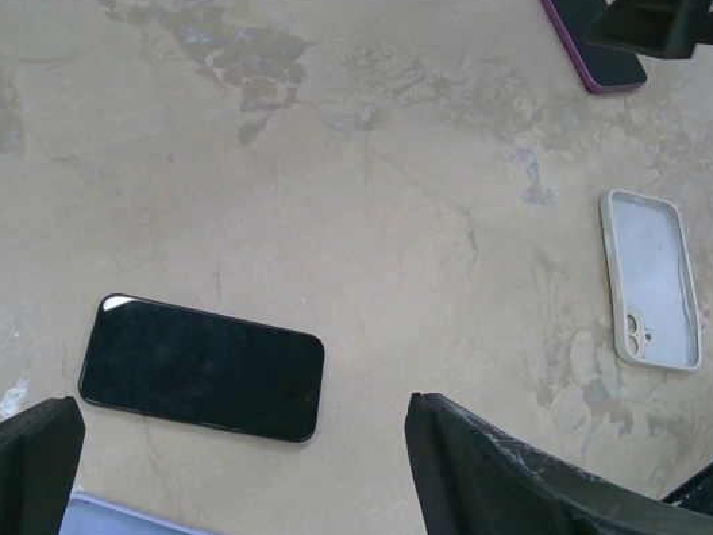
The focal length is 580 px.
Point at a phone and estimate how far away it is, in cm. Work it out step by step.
Pixel: (185, 365)
Opposite edges: (90, 345), (319, 394)
Span in pixels = √((319 - 90)² + (394 - 345)²) = 234 px
Actual span ≈ 14.6 cm
Distance = focal length × actual span / span in pixels = 580 × 14.6 / 234 = 36.2 cm
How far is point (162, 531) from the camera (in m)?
0.333
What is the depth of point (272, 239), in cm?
40.6
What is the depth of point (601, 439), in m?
0.423
